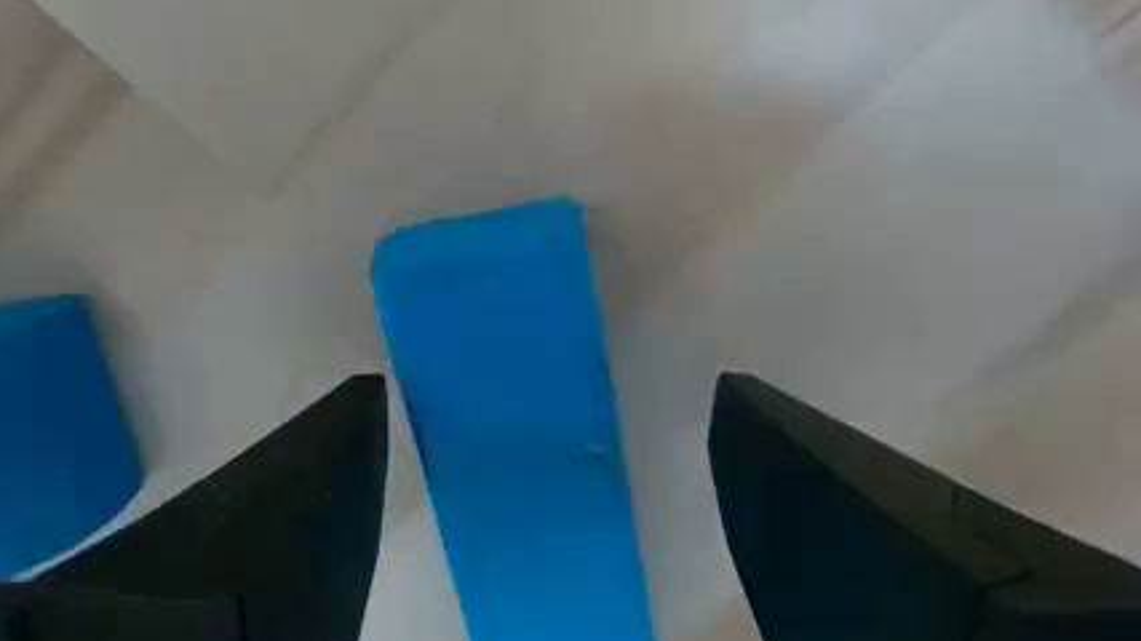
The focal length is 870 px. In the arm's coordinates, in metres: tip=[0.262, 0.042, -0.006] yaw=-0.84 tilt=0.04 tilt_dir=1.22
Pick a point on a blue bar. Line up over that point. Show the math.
Blue bar: pixel (514, 423)
Going straight down, the gripper lands at: (552, 415)
Offset right in the picture ~ -0.005 m
Offset up in the picture ~ 0.003 m
Picture right, in the arm's axes = (cos(yaw), sin(yaw)) = (cos(-0.84), sin(-0.84)) = (0.667, -0.745)
Picture up, in the arm's axes = (-sin(yaw), cos(yaw)) = (0.745, 0.667)
Move = offset right * picture right + offset up * picture up = -0.005 * (0.667, -0.745) + 0.003 * (0.745, 0.667) = (-0.001, 0.006) m
Goal = tip + move = (0.262, 0.042) + (-0.001, 0.006) = (0.261, 0.048) m
Length of the move = sqrt((-0.001)**2 + 0.006**2) = 0.006 m
Already lined up (within 0.02 m)? 0.006 < 0.02, so yes
